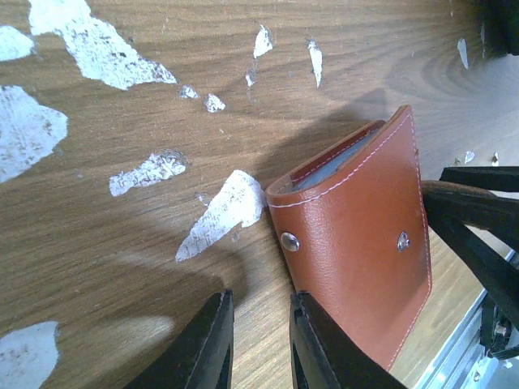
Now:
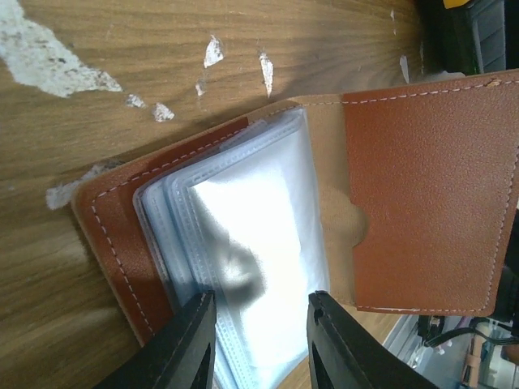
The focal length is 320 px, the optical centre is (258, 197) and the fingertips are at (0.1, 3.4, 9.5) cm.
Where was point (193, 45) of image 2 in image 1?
[243, 36]
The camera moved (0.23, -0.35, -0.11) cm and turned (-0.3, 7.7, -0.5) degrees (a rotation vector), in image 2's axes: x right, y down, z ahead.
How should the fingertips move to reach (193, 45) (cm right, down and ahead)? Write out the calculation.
In image 1: (243, 36)
Lens distortion: small
Without the rotation = (243, 36) rotated by (0.3, -7.7, 0.5) degrees = (201, 31)
Shift in y = 31 - 45 = -14 px
Pixels from centre = 31 - 197 = -166 px
Depth = (focal length × move down - pixels from centre × move ahead) / shift = (320 × (-0.35) - (-166) × (-0.11)) / (-14) = (-112 - 18.26) / (-14) = -130.26 / (-14) = 9.3 cm
Right of the camera = (x - centre x) × depth / focal length = (193 - 258) × 9.3 / 320 = -1.9 cm
Down from the camera = (y - centre y) × depth / focal length = (45 - 197) × 9.3 / 320 = -4.4 cm
Offset = (right, down, depth) - fingertips = (-1.9, -4.4, 9.3) - (0.1, 3.4, 9.5) = (-2.0, -7.8, -0.2) cm
Between the fingers? no
